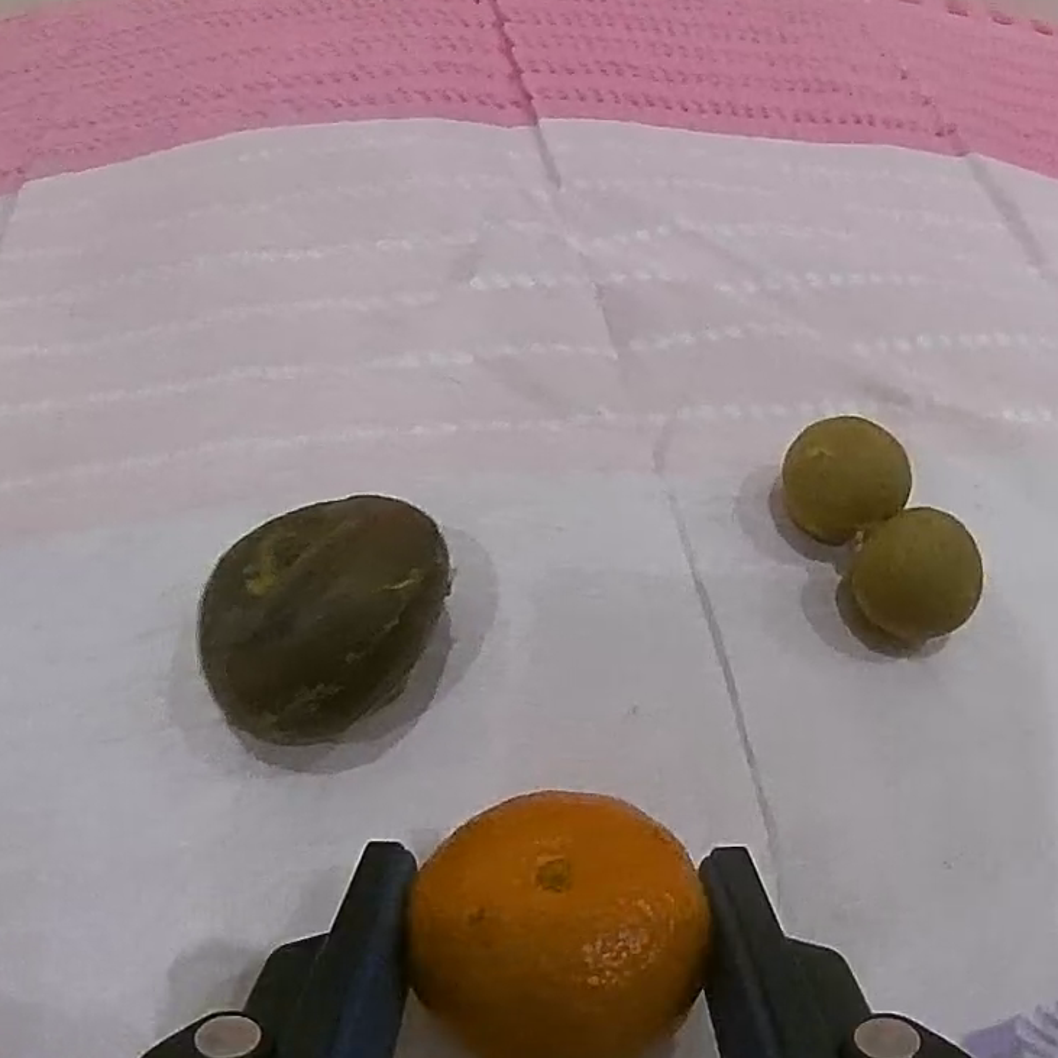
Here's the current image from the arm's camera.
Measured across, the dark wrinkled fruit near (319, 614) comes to 41 millimeters.
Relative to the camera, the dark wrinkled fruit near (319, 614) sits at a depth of 119 millimeters.
